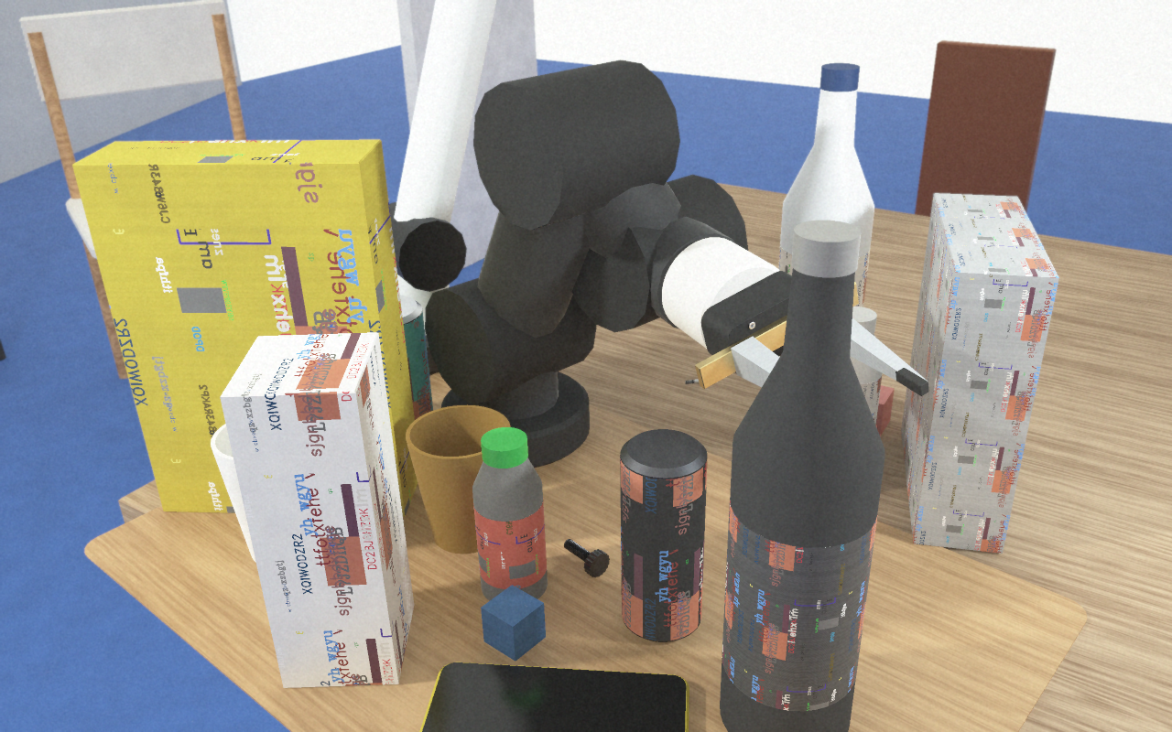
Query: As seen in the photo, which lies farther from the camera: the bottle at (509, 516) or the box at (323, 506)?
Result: the bottle
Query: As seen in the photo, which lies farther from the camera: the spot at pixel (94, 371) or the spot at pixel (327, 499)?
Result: the spot at pixel (94, 371)
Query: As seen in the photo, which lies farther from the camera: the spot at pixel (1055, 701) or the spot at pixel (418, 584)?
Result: the spot at pixel (418, 584)
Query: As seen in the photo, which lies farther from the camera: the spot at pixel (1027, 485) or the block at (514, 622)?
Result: the spot at pixel (1027, 485)
